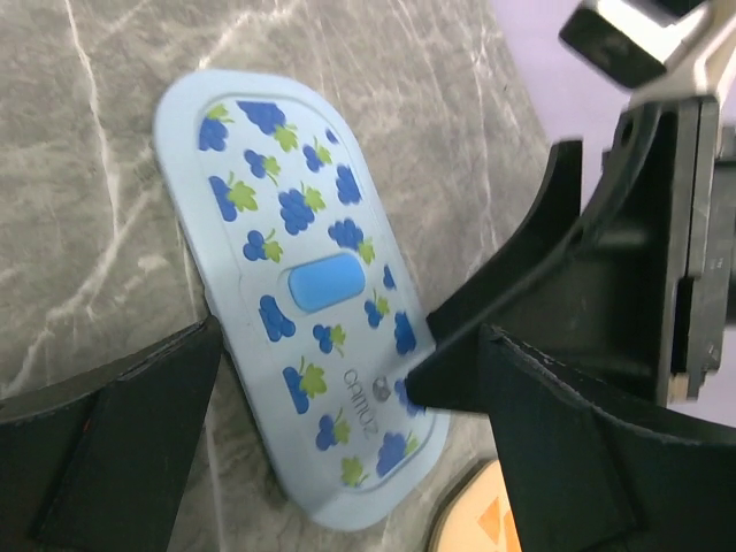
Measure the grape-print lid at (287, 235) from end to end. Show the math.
Physical size ≈ 19.1 cm
Opposite edges: (224, 70), (392, 508)
Apparent size = √((392 − 224)² + (508 − 70)²) = 469 px
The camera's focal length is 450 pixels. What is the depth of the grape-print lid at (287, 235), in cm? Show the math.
Distance from the camera = focal length × physical size ÷ apparent size = 450 × 19.1 ÷ 469 = 18.3 cm
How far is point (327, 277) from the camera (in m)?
0.187
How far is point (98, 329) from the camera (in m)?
0.135
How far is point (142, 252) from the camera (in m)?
0.149
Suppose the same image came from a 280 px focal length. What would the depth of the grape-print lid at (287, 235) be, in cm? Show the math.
Distance from the camera = focal length × physical size ÷ apparent size = 280 × 19.1 ÷ 469 = 11.4 cm
